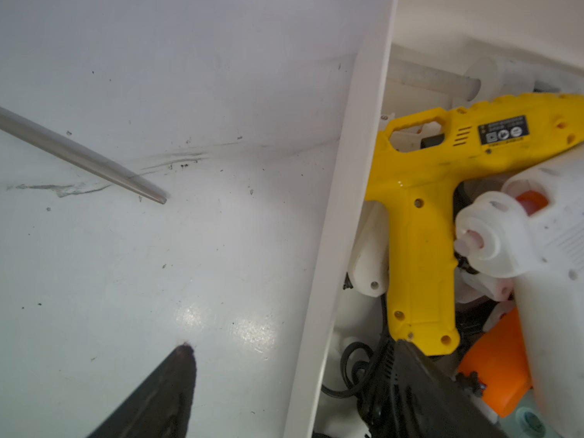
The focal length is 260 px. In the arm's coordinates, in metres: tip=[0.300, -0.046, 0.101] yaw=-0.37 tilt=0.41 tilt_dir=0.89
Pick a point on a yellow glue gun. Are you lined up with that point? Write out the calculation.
Yellow glue gun: pixel (501, 135)
Going straight down, the gripper lands at: (269, 272)
Offset right in the picture ≈ 0.101 m
Offset up in the picture ≈ 0.078 m
Picture right, in the arm's axes = (cos(yaw), sin(yaw)) = (cos(-0.37), sin(-0.37)) = (0.932, -0.362)
Picture up, in the arm's axes = (-sin(yaw), cos(yaw)) = (0.362, 0.932)
Move = offset right · picture right + offset up · picture up = 0.101 · (0.932, -0.362) + 0.078 · (0.362, 0.932) = (0.122, 0.036) m
Target = tip + move = (0.300, -0.046) + (0.122, 0.036) = (0.422, -0.010) m
Length of the move = √(0.122² + 0.036²) = 0.127 m
Lined up (within 0.02 m)? 0.127 ≥ 0.02, so no
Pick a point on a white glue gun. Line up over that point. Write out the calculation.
White glue gun: pixel (530, 230)
Going straight down, the gripper lands at: (269, 272)
Offset right in the picture ≈ 0.095 m
Offset up in the picture ≈ 0.040 m
Picture right, in the arm's axes = (cos(yaw), sin(yaw)) = (cos(-0.37), sin(-0.37)) = (0.932, -0.362)
Picture up, in the arm's axes = (-sin(yaw), cos(yaw)) = (0.362, 0.932)
Move = offset right · picture right + offset up · picture up = 0.095 · (0.932, -0.362) + 0.040 · (0.362, 0.932) = (0.103, 0.003) m
Target = tip + move = (0.300, -0.046) + (0.103, 0.003) = (0.403, -0.043) m
Length of the move = √(0.103² + 0.003²) = 0.103 m
Already lined up (within 0.02 m)? 0.103 ≥ 0.02, so no
